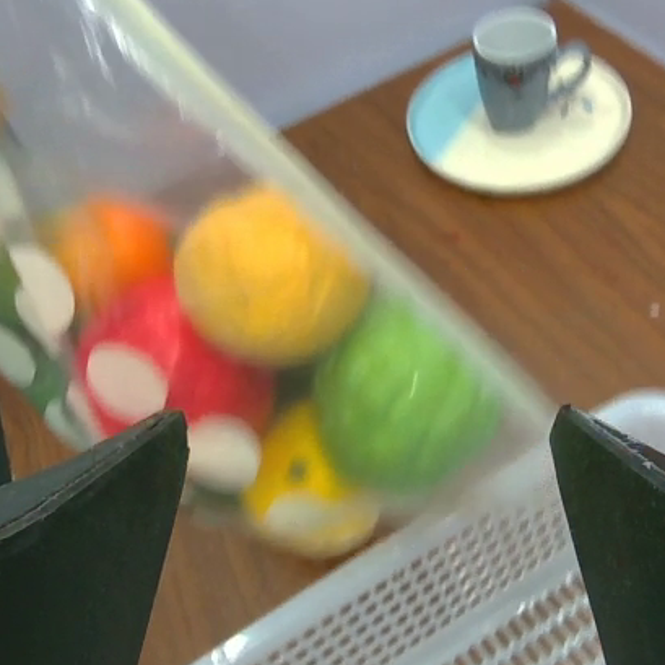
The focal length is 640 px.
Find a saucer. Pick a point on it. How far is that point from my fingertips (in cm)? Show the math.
Where the fingertips would meet: at (367, 422), depth ≈ 14.9 cm
Saucer: at (521, 161), depth ≈ 58.1 cm
Forward = object depth − fingertip depth = 58.1 − 14.9 = 43.2 cm
Right of the fingertips ≈ 13.5 cm
Down from the fingertips ≈ -18.5 cm
Total distance = √(forward² + right² + down²) = √(43.2² + 13.5² + (-18.5)²) = 48.9 cm
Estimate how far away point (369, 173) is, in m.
0.617
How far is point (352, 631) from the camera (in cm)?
33.0
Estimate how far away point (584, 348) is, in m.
0.477
